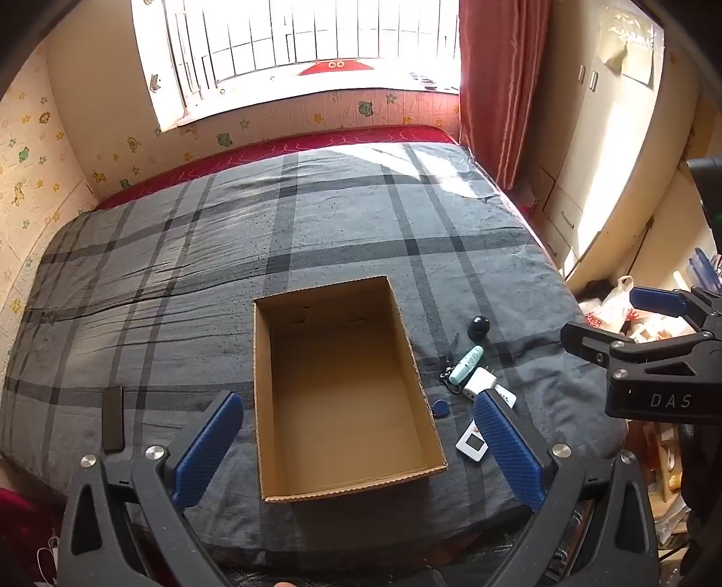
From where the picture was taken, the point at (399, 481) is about 265 millimeters away.
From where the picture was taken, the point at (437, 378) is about 452 millimeters away.
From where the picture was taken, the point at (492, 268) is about 579 millimeters away.
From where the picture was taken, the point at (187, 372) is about 471 millimeters away.
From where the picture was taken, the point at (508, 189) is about 1211 millimeters away.
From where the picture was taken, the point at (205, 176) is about 860 millimeters away.
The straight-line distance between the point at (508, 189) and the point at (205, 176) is 1433 millimeters.
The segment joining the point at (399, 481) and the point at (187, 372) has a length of 439 millimeters.
